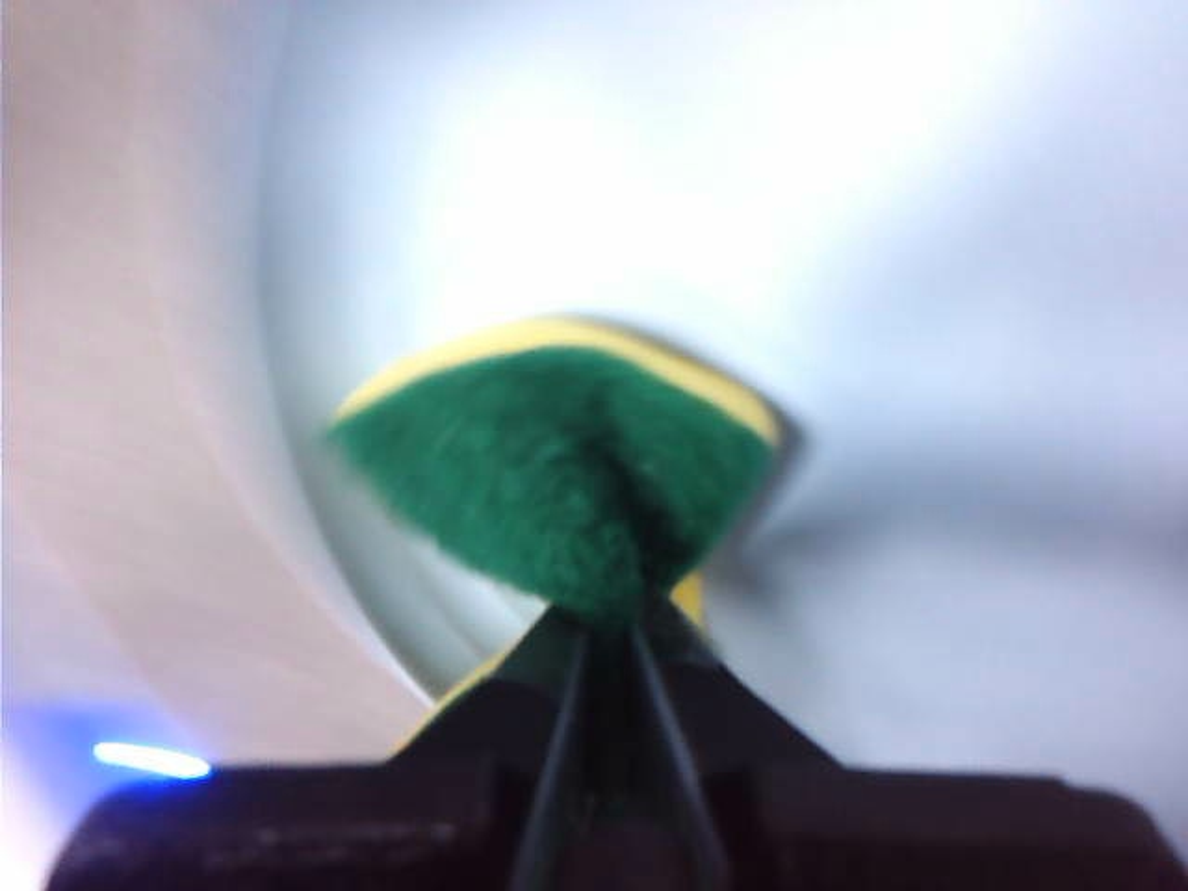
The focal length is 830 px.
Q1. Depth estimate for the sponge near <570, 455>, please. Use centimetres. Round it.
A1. 16 cm

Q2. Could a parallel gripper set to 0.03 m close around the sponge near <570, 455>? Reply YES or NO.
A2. NO

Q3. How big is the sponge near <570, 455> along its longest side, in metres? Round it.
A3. 0.09 m

